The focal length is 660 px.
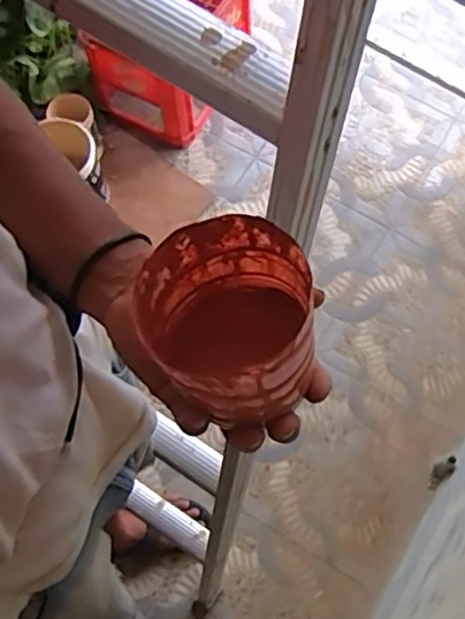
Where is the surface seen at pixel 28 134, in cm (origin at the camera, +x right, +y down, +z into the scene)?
(-13.7, -11.7, 46.6)

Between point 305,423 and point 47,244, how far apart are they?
1.107 m

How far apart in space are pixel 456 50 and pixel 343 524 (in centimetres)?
134.0

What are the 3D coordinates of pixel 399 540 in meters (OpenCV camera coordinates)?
(0.363, 0.500, 1.375)

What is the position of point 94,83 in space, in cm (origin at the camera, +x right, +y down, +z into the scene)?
(-33.5, -54.9, 170.0)

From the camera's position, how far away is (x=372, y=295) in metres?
1.608

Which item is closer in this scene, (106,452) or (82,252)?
(82,252)

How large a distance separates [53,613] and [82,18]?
0.494 m

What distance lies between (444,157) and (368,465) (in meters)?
0.856

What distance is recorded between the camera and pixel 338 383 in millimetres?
1495

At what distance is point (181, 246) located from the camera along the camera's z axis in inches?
13.68

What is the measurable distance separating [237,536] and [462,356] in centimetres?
66.3

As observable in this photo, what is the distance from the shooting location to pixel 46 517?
1.497 feet

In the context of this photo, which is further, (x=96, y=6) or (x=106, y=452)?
(x=106, y=452)

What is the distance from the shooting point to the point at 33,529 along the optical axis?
44.7cm

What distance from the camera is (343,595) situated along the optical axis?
4.401 ft

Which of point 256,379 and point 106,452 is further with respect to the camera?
point 106,452

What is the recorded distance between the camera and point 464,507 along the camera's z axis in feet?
3.622

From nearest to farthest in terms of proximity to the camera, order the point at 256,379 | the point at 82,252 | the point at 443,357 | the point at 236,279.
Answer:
the point at 256,379, the point at 236,279, the point at 82,252, the point at 443,357

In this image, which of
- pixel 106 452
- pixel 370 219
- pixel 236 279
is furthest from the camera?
pixel 370 219

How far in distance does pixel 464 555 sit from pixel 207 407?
0.774 metres

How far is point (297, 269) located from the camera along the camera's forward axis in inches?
13.56

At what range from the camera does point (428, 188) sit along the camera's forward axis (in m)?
1.729
